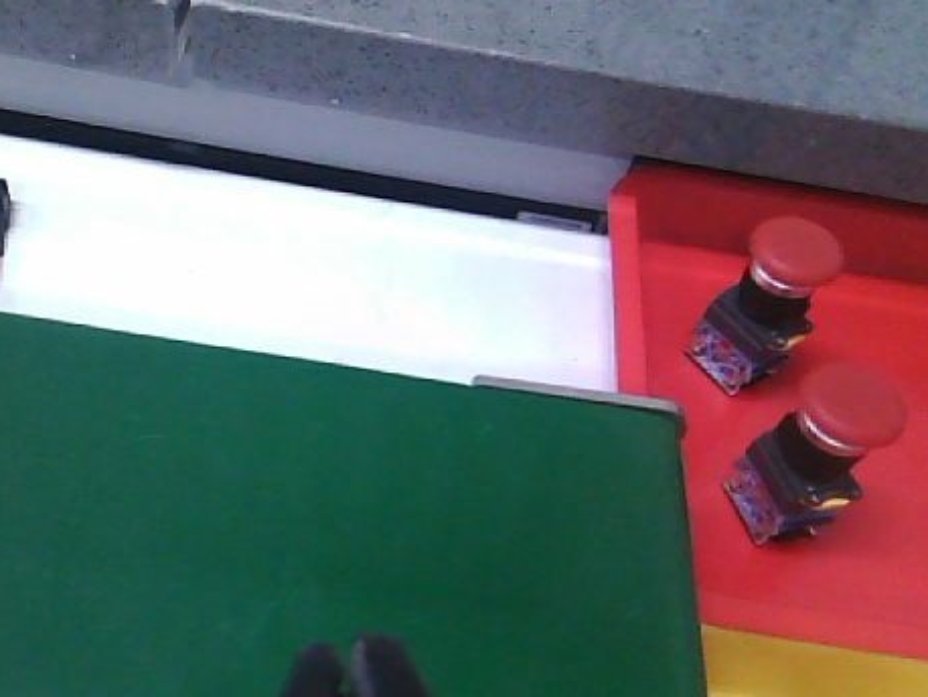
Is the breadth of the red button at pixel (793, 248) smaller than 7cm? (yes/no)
Yes

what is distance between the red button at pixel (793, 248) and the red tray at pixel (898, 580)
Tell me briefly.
Around 14.1cm.

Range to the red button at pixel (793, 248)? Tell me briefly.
It's roughly 40.9cm from the lens.

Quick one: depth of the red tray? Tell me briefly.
40.9cm, roughly.

